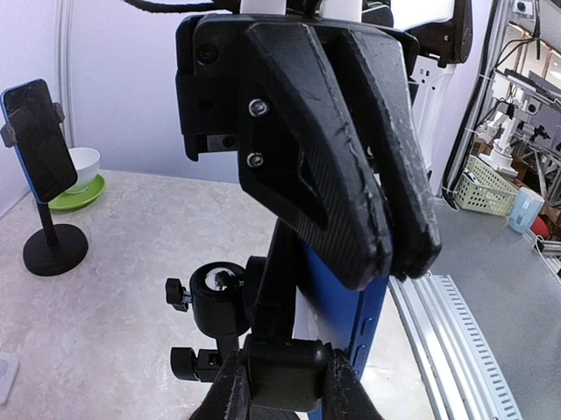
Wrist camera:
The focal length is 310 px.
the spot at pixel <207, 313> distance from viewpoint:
15 centimetres
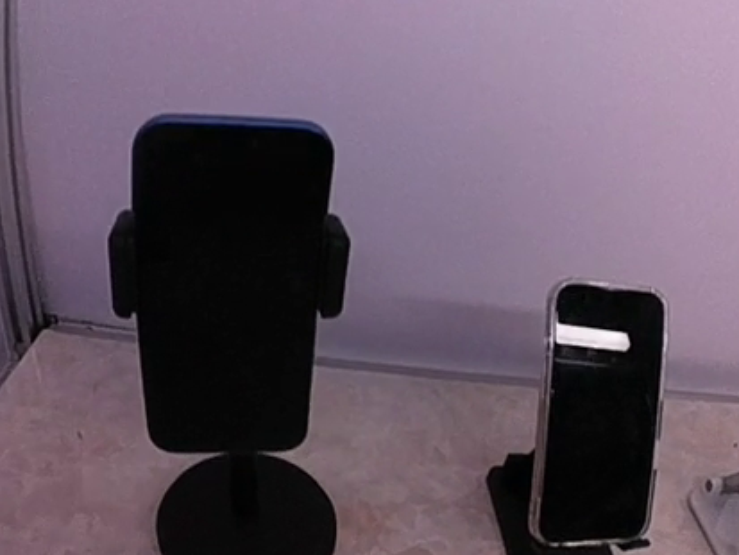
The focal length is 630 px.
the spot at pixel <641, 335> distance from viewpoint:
33 centimetres
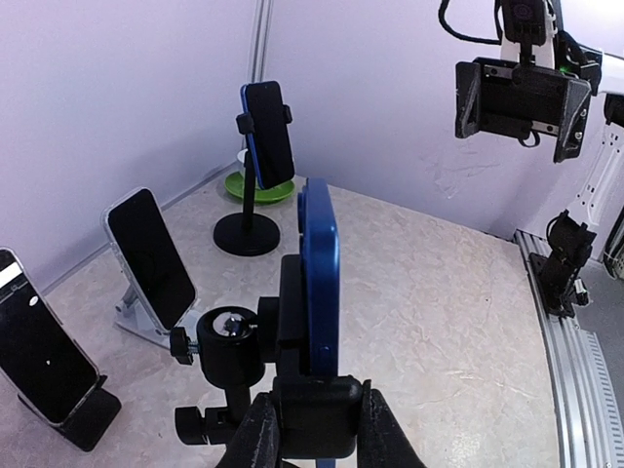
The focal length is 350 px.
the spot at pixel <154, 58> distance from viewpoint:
49 centimetres
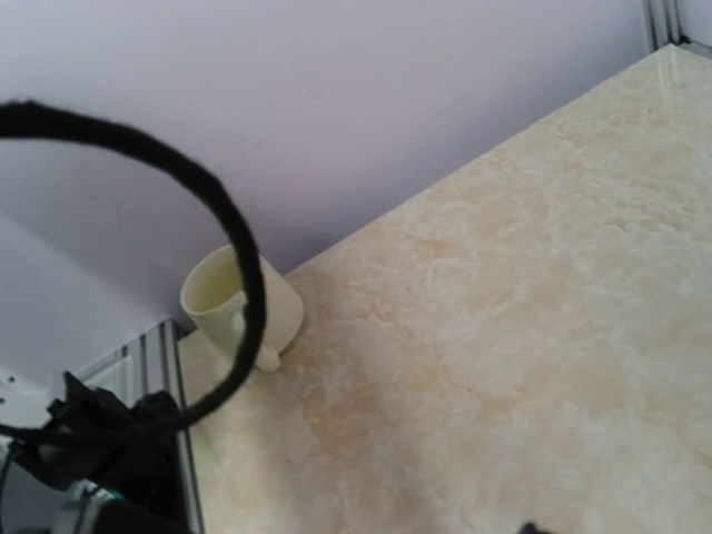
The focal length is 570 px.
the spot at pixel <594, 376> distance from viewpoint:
40 centimetres
